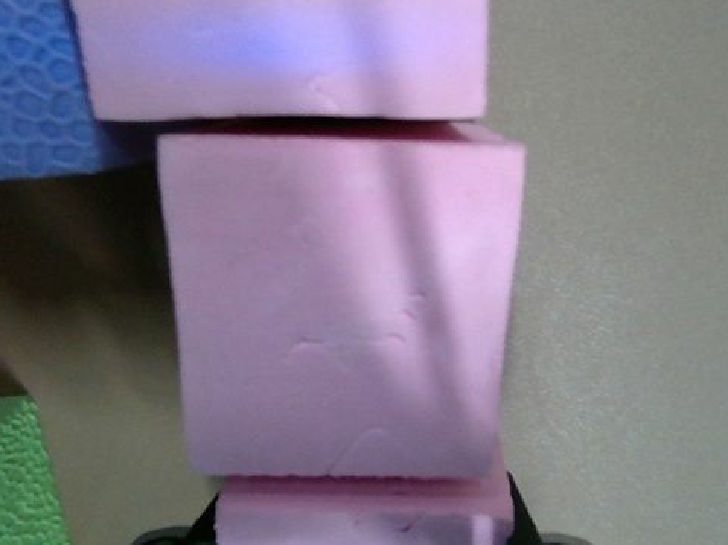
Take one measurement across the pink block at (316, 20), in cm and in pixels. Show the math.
Actual span ≈ 6.0 cm
Endpoints: (78, 20), (486, 20)
Apparent span = 486 - 78 = 408 px
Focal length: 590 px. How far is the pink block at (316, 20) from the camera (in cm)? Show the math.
Depth = focal length * actual span / apparent span = 590 * 6.0 / 408 = 8.7 cm
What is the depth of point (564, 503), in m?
0.188
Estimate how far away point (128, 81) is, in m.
0.089
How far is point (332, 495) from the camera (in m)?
0.119
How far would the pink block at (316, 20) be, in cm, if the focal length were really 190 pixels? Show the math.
Depth = focal length * actual span / apparent span = 190 * 6.0 / 408 = 2.8 cm
